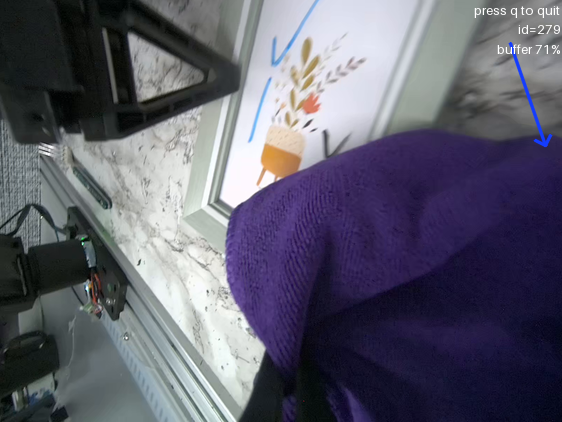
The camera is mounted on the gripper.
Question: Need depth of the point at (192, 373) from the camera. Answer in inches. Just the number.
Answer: 9.8

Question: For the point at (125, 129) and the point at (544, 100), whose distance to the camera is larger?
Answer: point at (125, 129)

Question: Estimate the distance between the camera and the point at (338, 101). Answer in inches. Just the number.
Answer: 5.3

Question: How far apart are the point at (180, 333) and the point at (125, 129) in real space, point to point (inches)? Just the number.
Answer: 8.3

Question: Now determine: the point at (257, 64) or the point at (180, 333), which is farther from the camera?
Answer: point at (180, 333)

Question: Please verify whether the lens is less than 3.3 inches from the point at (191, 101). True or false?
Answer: false

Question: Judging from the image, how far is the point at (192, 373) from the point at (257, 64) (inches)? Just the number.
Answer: 10.9

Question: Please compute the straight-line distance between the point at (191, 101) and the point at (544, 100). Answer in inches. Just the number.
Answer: 6.8

